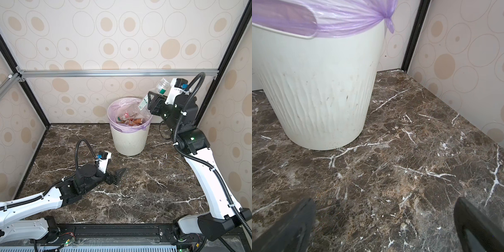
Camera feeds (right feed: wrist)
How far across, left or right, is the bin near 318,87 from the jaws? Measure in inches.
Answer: Best guess: 3.9 in to the left.
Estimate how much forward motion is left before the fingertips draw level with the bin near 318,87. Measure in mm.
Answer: I'd say 162 mm.
